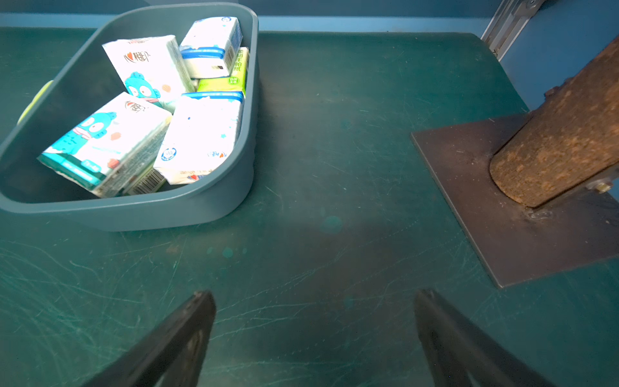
**Question:** What's the z-distance of the spot at pixel [334, 318] from the camera (cm)?
**Answer:** 15.4

**Question:** What's the 3D distance the spot at pixel [346, 20] to the spot at pixel [400, 15] (cm)?
**Answer:** 8.6

**Question:** depth of the spot at pixel [201, 17] relative to the spot at pixel [116, 291], how much more
Give it in cm.
**Answer:** 10.4

**Question:** Please report the distance between the lens and the spot at pixel [346, 20]. Give it in cm.
**Answer:** 35.7

**Question:** In three-dimensional space, how far apart are the spot at pixel [201, 17] and the spot at pixel [319, 290] (cm)?
**Answer:** 31.7

**Question:** The spot at pixel [400, 15] is further than the spot at pixel [319, 290] by how much (cm)?
**Answer:** 18.5

